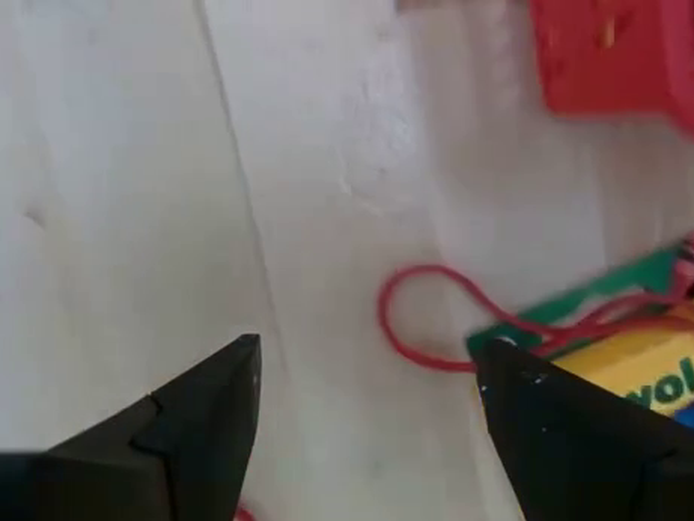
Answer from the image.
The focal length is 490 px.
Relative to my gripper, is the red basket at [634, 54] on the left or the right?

right

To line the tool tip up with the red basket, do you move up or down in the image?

up

